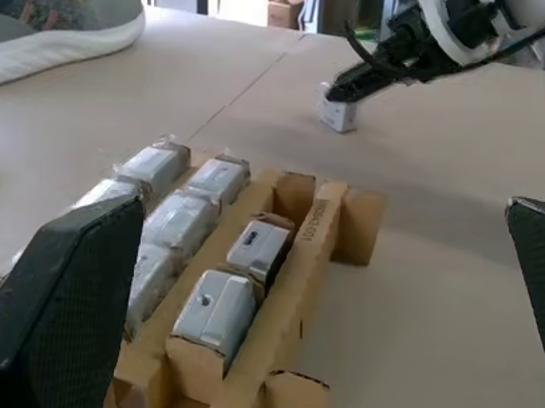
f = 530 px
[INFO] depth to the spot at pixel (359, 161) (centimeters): 43.3
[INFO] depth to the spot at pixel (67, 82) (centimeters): 53.0
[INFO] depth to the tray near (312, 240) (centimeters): 28.7
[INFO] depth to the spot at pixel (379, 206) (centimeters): 31.0
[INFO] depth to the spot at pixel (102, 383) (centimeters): 8.1
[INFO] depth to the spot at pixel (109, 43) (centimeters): 58.4
